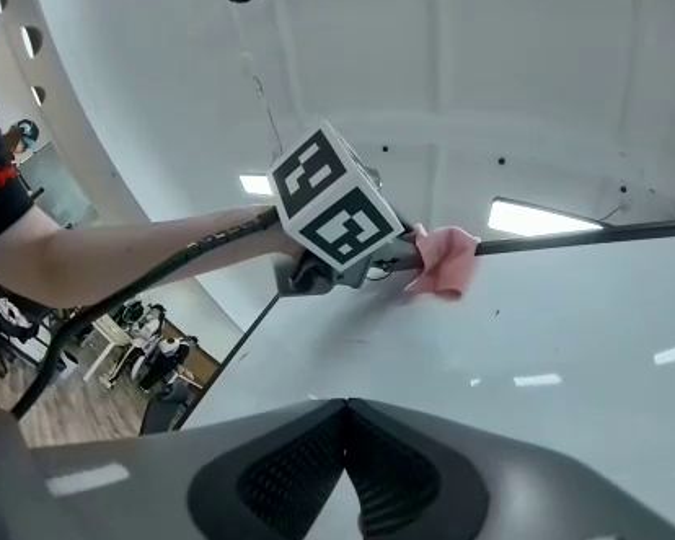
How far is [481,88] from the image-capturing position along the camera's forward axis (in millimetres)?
1459

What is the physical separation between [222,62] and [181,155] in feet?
4.064

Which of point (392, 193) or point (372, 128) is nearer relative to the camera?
point (372, 128)

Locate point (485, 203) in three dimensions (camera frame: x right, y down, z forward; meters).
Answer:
(1.356, -0.630, 2.035)

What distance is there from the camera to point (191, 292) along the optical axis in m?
5.611

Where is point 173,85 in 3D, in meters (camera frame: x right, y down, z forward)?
(-1.952, -2.196, 2.257)

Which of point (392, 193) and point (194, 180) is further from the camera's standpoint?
point (194, 180)

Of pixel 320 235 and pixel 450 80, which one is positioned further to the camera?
pixel 450 80

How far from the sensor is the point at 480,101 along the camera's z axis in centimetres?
152.5

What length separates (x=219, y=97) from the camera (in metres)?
2.664

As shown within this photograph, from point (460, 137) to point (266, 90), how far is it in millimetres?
2072

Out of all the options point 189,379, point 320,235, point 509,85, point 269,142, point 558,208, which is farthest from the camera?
point 189,379

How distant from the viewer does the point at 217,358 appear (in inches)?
230.30

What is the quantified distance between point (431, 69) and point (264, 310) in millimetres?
2147

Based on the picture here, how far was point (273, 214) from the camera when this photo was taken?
0.187m

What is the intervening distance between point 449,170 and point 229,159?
2.860 metres

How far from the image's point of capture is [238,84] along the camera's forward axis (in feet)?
7.912

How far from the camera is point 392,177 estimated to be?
2.366 m

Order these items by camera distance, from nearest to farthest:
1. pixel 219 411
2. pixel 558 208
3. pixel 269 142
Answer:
pixel 219 411 → pixel 558 208 → pixel 269 142

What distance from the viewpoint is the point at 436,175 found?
211.6 centimetres

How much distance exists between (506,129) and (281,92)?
2183mm

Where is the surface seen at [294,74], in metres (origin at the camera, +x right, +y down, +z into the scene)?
(-0.442, -1.950, 2.095)

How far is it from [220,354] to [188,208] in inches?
164.86
